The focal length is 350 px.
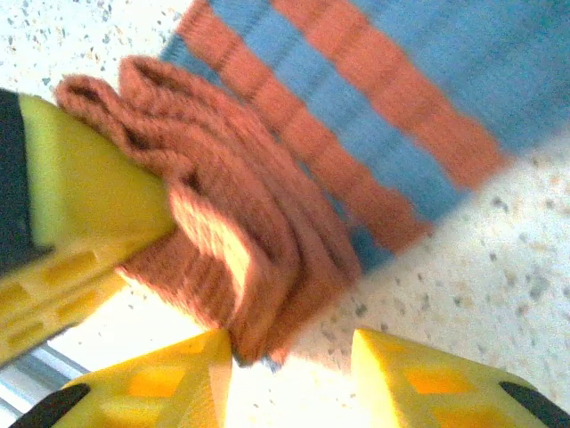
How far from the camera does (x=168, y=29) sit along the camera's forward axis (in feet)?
0.317

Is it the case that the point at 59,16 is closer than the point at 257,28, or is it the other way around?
the point at 257,28

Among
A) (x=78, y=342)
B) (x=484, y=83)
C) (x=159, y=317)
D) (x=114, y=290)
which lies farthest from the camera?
(x=78, y=342)

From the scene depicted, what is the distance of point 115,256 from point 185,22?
0.064m

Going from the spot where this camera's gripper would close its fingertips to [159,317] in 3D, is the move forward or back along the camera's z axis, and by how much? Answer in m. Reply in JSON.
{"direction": "forward", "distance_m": 0.032}

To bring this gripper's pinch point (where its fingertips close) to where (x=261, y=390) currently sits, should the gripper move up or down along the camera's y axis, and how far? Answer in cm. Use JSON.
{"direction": "down", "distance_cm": 2.3}

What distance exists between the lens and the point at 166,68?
0.091m

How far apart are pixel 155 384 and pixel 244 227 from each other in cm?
3.9

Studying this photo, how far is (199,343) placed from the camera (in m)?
0.081

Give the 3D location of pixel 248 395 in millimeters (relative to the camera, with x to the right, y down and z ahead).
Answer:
(-13, 61, 119)

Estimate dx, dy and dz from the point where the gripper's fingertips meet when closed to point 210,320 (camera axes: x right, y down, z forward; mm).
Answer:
(-21, -8, -1)

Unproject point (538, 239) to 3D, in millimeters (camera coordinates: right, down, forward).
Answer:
(55, 5, 75)

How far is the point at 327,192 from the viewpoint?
0.293 feet

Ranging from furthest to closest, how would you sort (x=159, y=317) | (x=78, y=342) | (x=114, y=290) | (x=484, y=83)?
1. (x=78, y=342)
2. (x=159, y=317)
3. (x=114, y=290)
4. (x=484, y=83)

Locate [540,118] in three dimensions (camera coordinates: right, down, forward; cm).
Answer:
(5.1, -2.0, 7.0)

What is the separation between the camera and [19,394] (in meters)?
0.184

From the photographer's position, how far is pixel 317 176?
0.089 metres

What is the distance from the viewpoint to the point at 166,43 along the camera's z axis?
0.320ft

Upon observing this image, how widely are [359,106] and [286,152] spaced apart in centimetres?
2.1

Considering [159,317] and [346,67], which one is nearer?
[346,67]

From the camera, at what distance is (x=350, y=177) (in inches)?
3.40

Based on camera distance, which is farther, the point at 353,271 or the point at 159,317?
the point at 159,317

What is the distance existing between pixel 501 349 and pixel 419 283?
0.081 feet

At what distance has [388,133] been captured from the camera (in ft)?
0.266

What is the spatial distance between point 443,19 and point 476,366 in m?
0.071

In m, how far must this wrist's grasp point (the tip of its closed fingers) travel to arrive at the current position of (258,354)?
0.009
